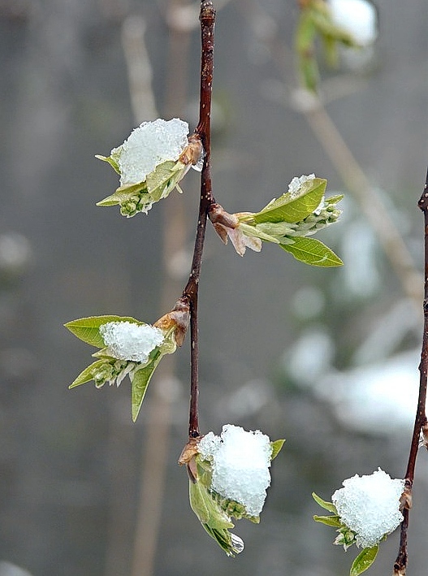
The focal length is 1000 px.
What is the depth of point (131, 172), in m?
0.232
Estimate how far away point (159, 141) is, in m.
0.234
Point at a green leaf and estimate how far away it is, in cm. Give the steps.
Position in the image: (93, 327)
Edge pixels: (71, 331), (143, 322)
Span in the image = sqrt((143 - 71)^2 + (331 - 322)^2) = 73 px
Real span: about 1.7 cm
Distance from the camera = focal length * real span / span in the image = 1000 * 1.7 / 73 = 23.3 cm
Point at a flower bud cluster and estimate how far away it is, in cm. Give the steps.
Position in the image: (316, 221)
Edge pixels: (287, 235), (340, 210)
Span in the image = sqrt((340 - 287)^2 + (235 - 210)^2) = 59 px
Real span: about 1.4 cm
Distance from the camera = focal length * real span / span in the image = 1000 * 1.4 / 59 = 23.7 cm
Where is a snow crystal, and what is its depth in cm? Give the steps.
Position in the image: (239, 465)
Edge pixels: (223, 426), (259, 513)
Span in the image = sqrt((259 - 223)^2 + (513 - 426)^2) = 94 px
Real span: about 2.2 cm
Distance from the camera = focal length * real span / span in the image = 1000 * 2.2 / 94 = 23.4 cm
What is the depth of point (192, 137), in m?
0.232
